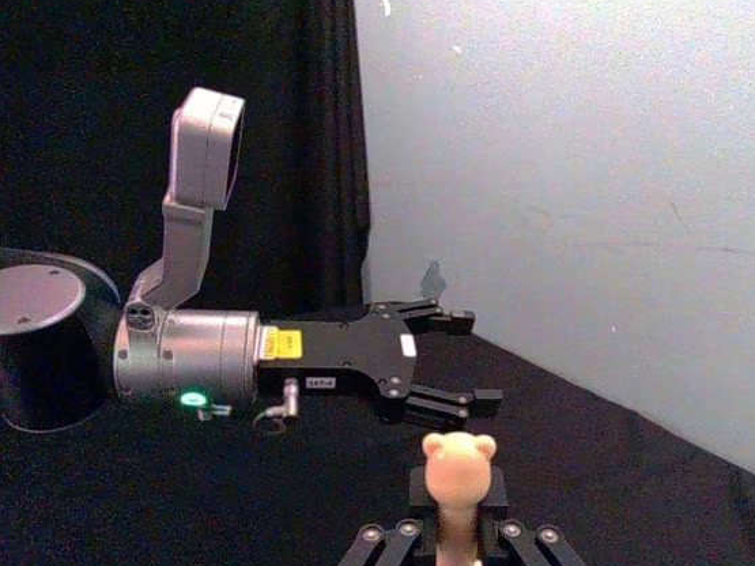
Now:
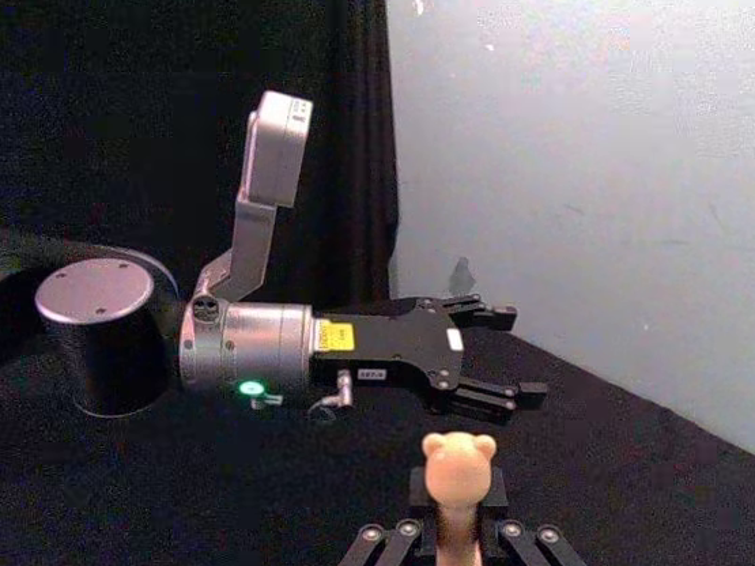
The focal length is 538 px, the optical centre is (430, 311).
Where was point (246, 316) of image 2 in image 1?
[186, 324]
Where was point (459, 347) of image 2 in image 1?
[412, 353]
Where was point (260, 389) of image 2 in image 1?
[203, 400]
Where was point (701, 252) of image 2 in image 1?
[664, 253]
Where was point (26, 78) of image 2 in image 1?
out of view
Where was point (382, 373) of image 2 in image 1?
[332, 381]
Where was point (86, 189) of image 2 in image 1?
[44, 194]
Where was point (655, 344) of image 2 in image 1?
[621, 346]
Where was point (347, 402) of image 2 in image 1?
[292, 412]
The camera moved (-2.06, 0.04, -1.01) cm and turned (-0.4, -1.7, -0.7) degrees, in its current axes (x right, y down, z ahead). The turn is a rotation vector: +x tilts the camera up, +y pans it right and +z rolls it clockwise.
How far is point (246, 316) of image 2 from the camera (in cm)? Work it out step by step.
Match in image 1: (186, 324)
Lens distortion: small
Without the rotation = (186, 324) rotated by (0.4, 1.7, 0.7) degrees = (205, 317)
Shift in x = 205 - 246 = -41 px
Pixels from centre = 205 - 430 = -225 px
Depth = (focal length * move right - pixels from centre * move ahead) / shift = (538 * (-2.06) - (-225) * (-1.01)) / (-41) = (-1108.28 - 227.25) / (-41) = -1335.53 / (-41) = 32.6 cm
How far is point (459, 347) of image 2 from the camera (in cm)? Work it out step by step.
Match in image 1: (412, 353)
Lens distortion: small
Without the rotation = (412, 353) rotated by (0.4, 1.7, 0.7) degrees = (427, 349)
Shift in x = 427 - 459 = -32 px
Pixels from centre = 427 - 430 = -3 px
Depth = (focal length * move right - pixels from centre * move ahead) / shift = (538 * (-2.06) - (-3) * (-1.01)) / (-32) = (-1108.28 - 3.03) / (-32) = -1111.31 / (-32) = 34.7 cm
